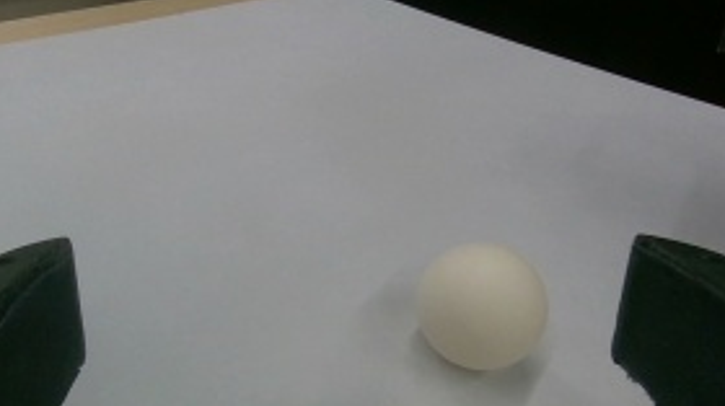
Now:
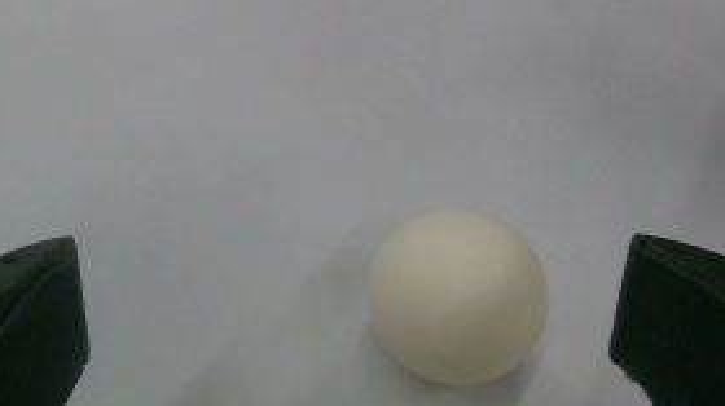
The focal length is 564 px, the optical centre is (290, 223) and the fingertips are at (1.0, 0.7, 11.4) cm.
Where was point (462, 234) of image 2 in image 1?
[487, 256]
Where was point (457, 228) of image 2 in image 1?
[483, 253]
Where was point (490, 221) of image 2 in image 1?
[507, 251]
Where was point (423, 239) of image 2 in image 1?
[457, 258]
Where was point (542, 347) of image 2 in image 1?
[547, 359]
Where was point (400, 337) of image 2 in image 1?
[441, 330]
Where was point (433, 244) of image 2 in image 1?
[466, 262]
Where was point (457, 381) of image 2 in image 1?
[484, 367]
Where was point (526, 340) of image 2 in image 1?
[533, 336]
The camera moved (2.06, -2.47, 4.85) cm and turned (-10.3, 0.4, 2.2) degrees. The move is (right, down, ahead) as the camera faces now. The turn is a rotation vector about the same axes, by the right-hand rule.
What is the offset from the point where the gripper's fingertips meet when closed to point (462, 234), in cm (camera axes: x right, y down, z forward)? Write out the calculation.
In image 1: (487, 256)
Lens distortion: small
With the camera's turn undone = (487, 256) rotated by (10.3, -0.4, -2.2) degrees = (483, 147)
Disparity in y = 147 − 234 = -87 px
Pixels from centre = 147 − 223 = -76 px
Depth = (focal length × move down − pixels from centre × move ahead) / disparity = (564 × (-2.47) − (-76) × 4.85) / (-87) = (-1393.08 − (-368.6)) / (-87) = -1024.48 / (-87) = 11.8 cm
Right of the camera = (x − centre x) × depth / focal length = (462 − 290) × 11.8 / 564 = 3.6 cm
Down from the camera = (y − centre y) × depth / focal length = (234 − 223) × 11.8 / 564 = 0.2 cm
From the fingertips = (right, down, depth) − fingertips = (3.6, 0.2, 11.8) − (1.0, 0.7, 11.4) = (2.6, -0.5, 0.4) cm
Is that point where the fingertips would close? maybe
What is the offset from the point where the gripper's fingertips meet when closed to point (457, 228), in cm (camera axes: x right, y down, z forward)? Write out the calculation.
In image 1: (483, 253)
Lens distortion: small
With the camera's turn undone = (483, 253) rotated by (10.3, -0.4, -2.2) degrees = (479, 144)
Disparity in y = 144 − 228 = -84 px
Pixels from centre = 144 − 223 = -79 px
Depth = (focal length × move down − pixels from centre × move ahead) / disparity = (564 × (-2.47) − (-79) × 4.85) / (-84) = (-1393.08 − (-383.15)) / (-84) = -1009.93 / (-84) = 12.0 cm
Right of the camera = (x − centre x) × depth / focal length = (457 − 290) × 12.0 / 564 = 3.6 cm
Down from the camera = (y − centre y) × depth / focal length = (228 − 223) × 12.0 / 564 = 0.1 cm
From the fingertips = (right, down, depth) − fingertips = (3.6, 0.1, 12.0) − (1.0, 0.7, 11.4) = (2.6, -0.6, 0.6) cm
Is that point where the fingertips would close? maybe
